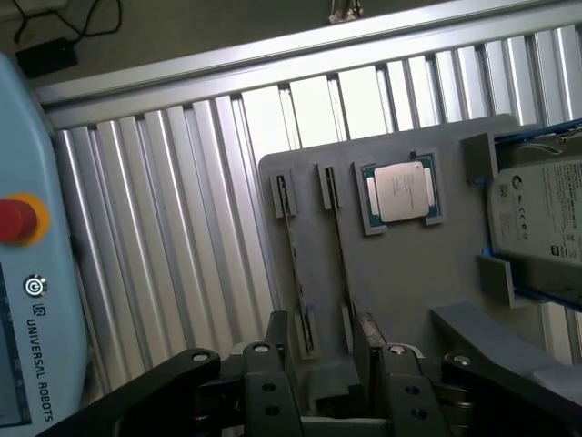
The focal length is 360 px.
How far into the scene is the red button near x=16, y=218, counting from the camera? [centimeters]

About 23.6 cm

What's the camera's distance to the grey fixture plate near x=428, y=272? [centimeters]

About 28.8 cm

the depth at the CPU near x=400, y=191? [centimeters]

About 27.0 cm

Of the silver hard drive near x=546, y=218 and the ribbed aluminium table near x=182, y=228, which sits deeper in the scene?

The ribbed aluminium table

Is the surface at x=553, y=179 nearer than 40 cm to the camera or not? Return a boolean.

True

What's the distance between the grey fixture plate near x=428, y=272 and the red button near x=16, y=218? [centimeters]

About 30.2 cm

